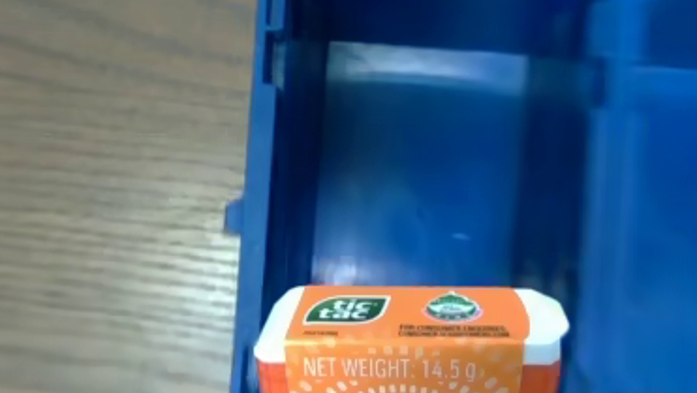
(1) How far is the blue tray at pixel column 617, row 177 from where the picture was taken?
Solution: Around 15.5 centimeters
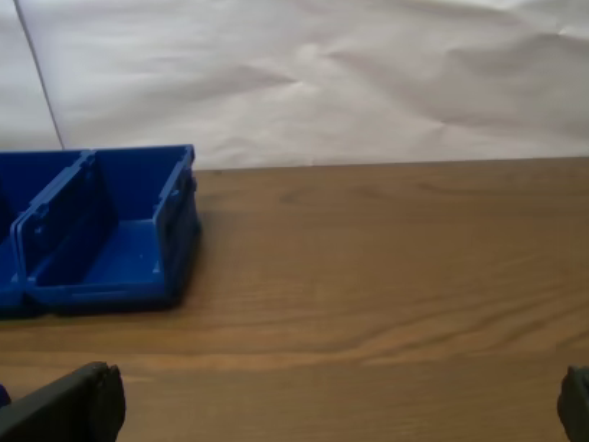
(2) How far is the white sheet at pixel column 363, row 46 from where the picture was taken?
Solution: Around 52.8 centimeters
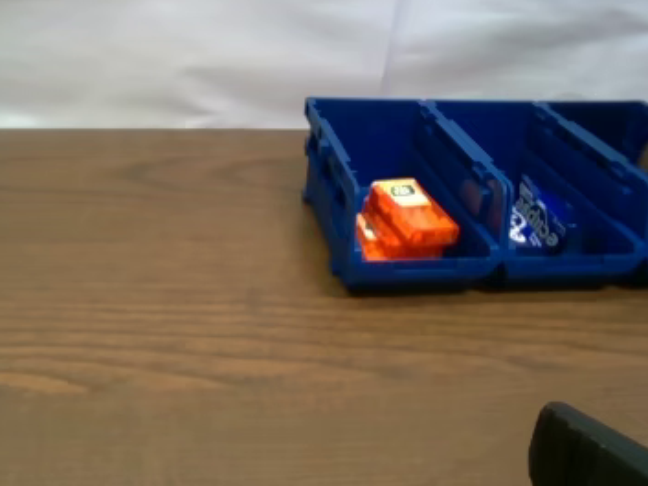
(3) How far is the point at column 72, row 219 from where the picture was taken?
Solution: Around 43.4 centimeters
